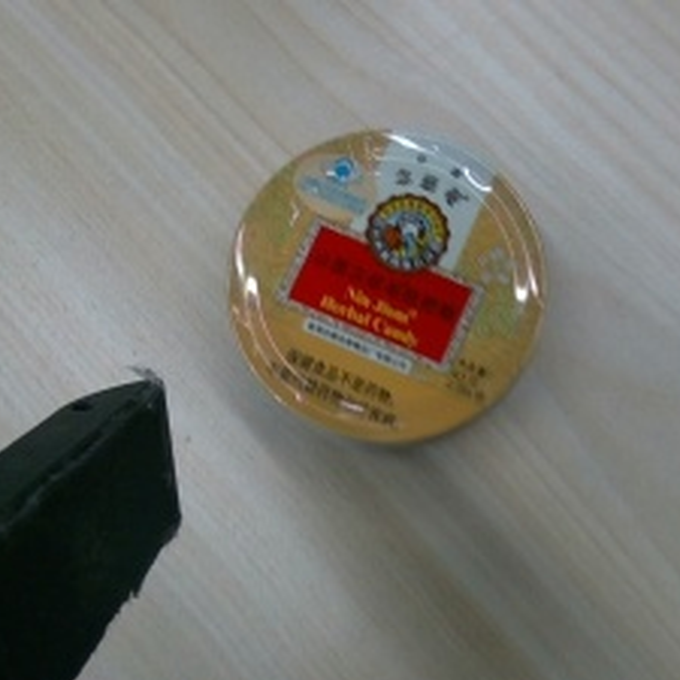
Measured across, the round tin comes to 2.6 in.
